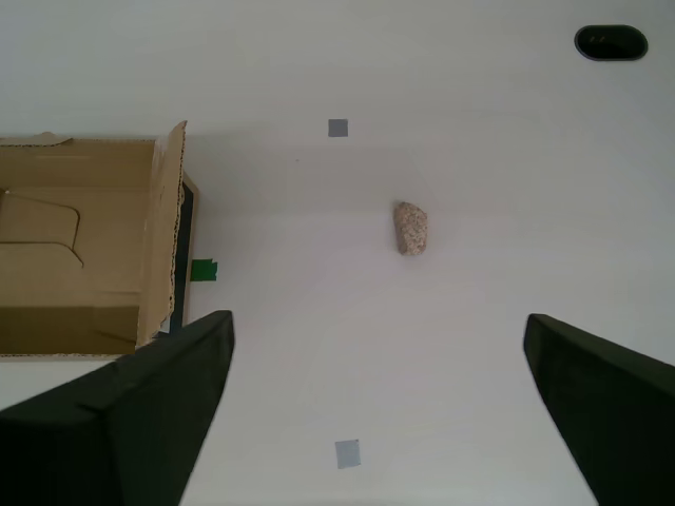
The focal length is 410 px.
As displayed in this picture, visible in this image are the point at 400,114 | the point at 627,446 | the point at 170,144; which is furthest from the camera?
the point at 400,114

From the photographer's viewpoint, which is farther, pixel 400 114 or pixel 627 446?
pixel 400 114

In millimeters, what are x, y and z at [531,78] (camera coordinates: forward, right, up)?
(485, 221, 210)

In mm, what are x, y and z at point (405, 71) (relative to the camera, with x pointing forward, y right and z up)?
(485, 71, 218)

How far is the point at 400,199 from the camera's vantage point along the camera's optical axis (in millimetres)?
437

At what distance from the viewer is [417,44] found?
496 mm

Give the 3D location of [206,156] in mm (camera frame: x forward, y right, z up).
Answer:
(451, -154, 108)

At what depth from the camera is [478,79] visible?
1.585 feet

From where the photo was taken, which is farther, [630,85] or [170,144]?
[630,85]

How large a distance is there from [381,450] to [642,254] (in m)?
0.334

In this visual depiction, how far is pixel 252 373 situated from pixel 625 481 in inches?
13.73

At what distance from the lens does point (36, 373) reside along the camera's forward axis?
38.4cm

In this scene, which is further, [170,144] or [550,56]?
[550,56]

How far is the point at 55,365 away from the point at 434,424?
0.362m

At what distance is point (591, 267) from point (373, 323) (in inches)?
9.15

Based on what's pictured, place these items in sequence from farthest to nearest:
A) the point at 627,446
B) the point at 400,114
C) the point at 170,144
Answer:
the point at 400,114 → the point at 170,144 → the point at 627,446

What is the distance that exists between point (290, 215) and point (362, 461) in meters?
0.247

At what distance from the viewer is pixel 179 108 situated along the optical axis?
18.44 inches

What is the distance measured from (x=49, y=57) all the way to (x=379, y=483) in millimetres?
600

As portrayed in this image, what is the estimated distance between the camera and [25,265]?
41.3 cm

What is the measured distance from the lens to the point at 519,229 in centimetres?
42.9

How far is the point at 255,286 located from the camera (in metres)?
0.409

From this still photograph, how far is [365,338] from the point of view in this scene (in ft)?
1.297
